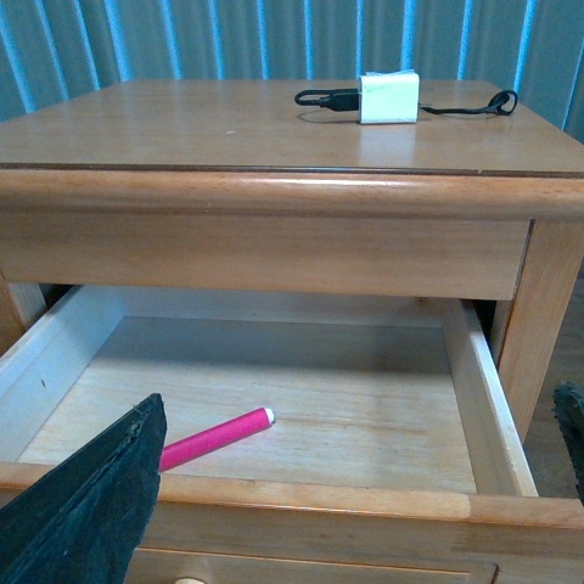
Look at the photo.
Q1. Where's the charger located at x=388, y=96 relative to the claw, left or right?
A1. right

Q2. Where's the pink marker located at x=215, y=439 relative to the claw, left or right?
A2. left

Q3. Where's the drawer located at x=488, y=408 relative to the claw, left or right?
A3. right

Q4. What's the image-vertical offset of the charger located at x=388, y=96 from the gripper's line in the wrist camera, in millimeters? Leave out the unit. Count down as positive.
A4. -16

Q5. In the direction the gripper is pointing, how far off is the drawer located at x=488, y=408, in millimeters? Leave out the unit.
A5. 162

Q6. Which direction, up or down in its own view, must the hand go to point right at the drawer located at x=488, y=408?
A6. down

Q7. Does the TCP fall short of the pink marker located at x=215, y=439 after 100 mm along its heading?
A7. yes

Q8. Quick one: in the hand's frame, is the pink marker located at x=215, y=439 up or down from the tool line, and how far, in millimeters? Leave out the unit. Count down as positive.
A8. 206

